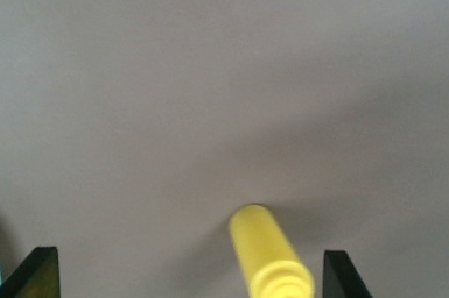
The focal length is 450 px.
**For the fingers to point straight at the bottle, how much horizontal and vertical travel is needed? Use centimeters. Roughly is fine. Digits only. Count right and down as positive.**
(+5, +9)

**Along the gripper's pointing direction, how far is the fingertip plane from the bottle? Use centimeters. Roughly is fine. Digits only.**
17

